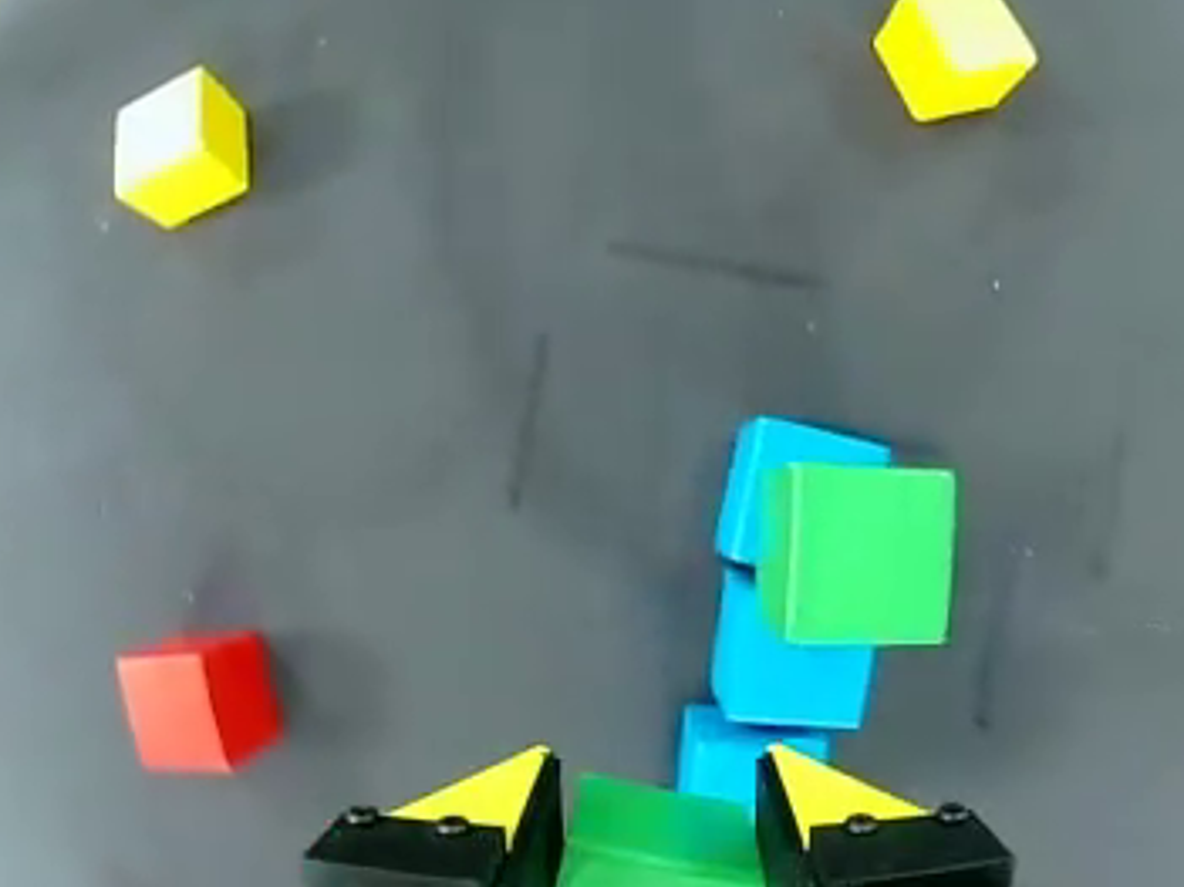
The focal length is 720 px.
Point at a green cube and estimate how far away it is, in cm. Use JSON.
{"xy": [858, 537], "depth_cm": 11.1}
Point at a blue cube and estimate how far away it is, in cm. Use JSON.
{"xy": [770, 440], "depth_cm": 14.0}
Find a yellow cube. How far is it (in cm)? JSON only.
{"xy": [949, 42], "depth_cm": 14.5}
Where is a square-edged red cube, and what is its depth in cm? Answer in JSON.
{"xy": [200, 699], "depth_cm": 13.3}
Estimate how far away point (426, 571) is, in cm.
16.5
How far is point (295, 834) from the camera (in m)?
0.162
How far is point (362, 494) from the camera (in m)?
0.164
